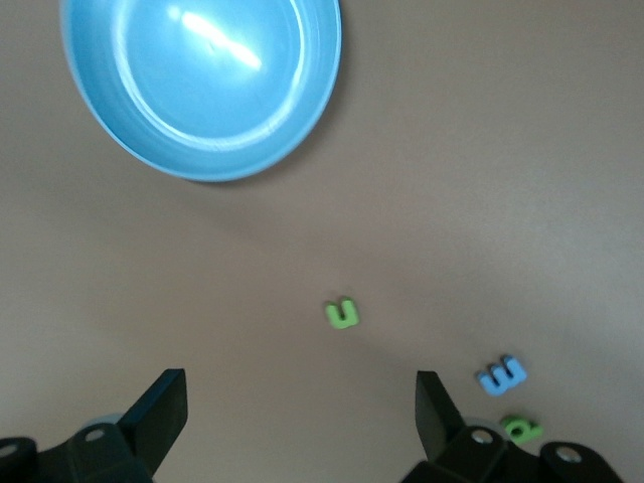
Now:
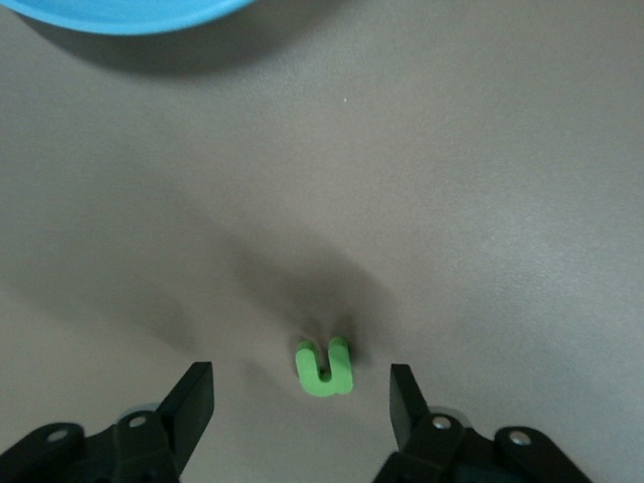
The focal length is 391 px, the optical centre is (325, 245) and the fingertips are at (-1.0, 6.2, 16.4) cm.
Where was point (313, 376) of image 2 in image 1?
[337, 318]
